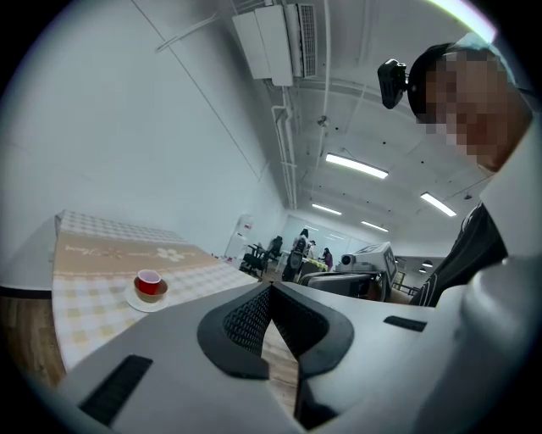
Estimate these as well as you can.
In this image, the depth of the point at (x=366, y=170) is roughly 1926 millimetres.
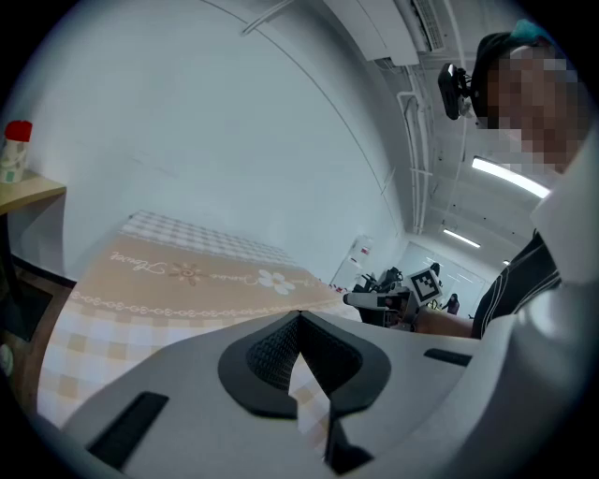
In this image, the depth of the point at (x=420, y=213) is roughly 2855 millimetres.
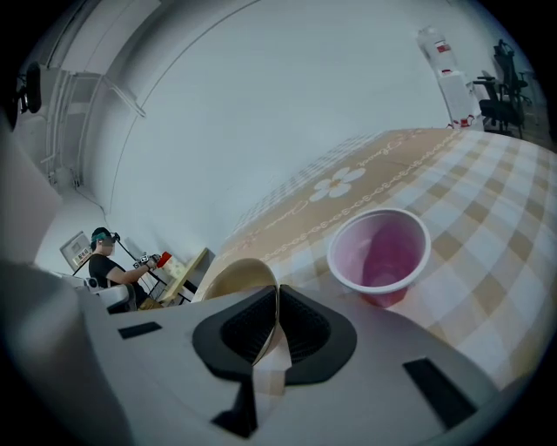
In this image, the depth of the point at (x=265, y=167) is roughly 878 millimetres.
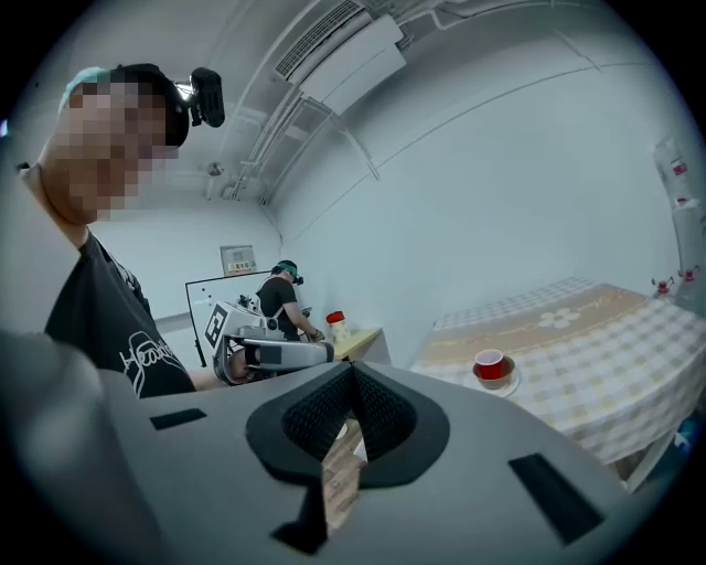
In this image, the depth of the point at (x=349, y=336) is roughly 1548 millimetres.
